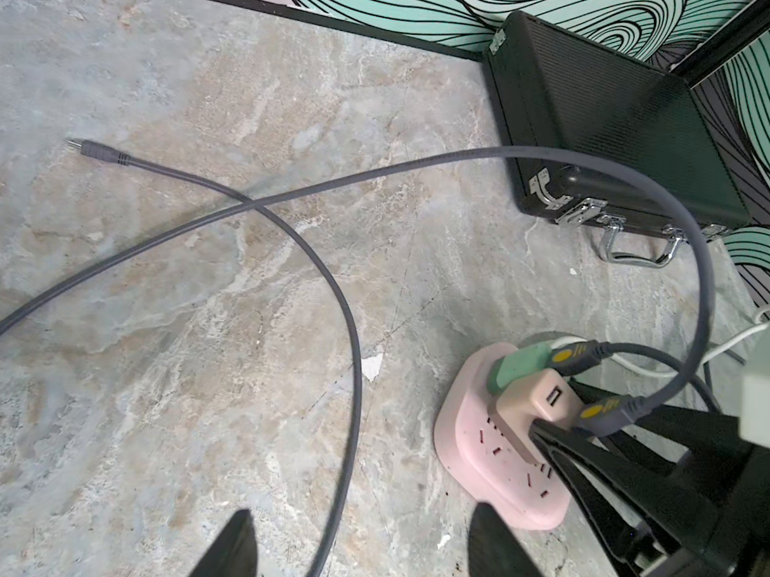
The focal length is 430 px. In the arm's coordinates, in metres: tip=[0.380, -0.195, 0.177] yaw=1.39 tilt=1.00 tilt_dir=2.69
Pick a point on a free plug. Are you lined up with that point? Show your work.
Free plug: pixel (96, 151)
Going straight down, the gripper lands at: (243, 514)
Offset right in the picture: about -0.119 m
Offset up in the picture: about 0.195 m
Picture right, in the arm's axes = (cos(yaw), sin(yaw)) = (cos(1.39), sin(1.39)) = (0.180, 0.984)
Picture up, in the arm's axes = (-sin(yaw), cos(yaw)) = (-0.984, 0.180)
Move = offset right * picture right + offset up * picture up = -0.119 * (0.180, 0.984) + 0.195 * (-0.984, 0.180) = (-0.213, -0.082) m
Target = tip + move = (0.380, -0.195) + (-0.213, -0.082) = (0.167, -0.277) m
Length of the move = sqrt((-0.213)^2 + (-0.082)^2) = 0.228 m
Lined up (within 0.02 m)? 0.228 >= 0.02, so no
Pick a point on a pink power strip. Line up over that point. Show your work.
Pink power strip: pixel (487, 467)
Going straight down, the gripper lands at: (243, 514)
Offset right in the picture: about 0.143 m
Offset up in the picture: about 0.024 m
Picture right, in the arm's axes = (cos(yaw), sin(yaw)) = (cos(1.39), sin(1.39)) = (0.180, 0.984)
Picture up, in the arm's axes = (-sin(yaw), cos(yaw)) = (-0.984, 0.180)
Move = offset right * picture right + offset up * picture up = 0.143 * (0.180, 0.984) + 0.024 * (-0.984, 0.180) = (0.002, 0.145) m
Target = tip + move = (0.380, -0.195) + (0.002, 0.145) = (0.382, -0.050) m
Length of the move = sqrt(0.002^2 + 0.145^2) = 0.145 m
Lined up to begin with (within 0.02 m)? 0.145 >= 0.02, so no
